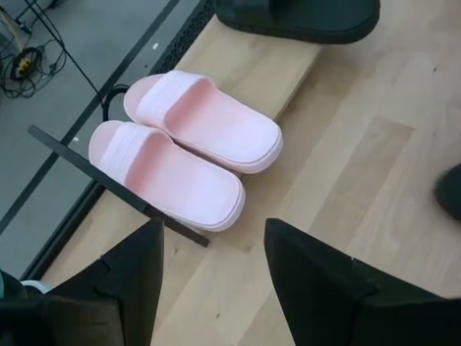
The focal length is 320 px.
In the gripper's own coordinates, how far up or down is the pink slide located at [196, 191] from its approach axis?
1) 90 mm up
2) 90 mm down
2

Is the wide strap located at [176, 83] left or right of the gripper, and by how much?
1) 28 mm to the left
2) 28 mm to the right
1

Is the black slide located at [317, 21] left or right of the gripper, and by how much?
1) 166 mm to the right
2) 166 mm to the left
1

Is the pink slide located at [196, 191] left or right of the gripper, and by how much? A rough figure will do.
2 mm to the left

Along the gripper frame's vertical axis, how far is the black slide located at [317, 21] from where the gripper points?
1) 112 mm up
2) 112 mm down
1

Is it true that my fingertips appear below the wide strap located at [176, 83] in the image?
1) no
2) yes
2

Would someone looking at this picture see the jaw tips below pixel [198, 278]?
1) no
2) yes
1

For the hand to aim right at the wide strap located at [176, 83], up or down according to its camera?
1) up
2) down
1

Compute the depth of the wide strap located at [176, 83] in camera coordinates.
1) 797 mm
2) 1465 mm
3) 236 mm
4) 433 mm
4

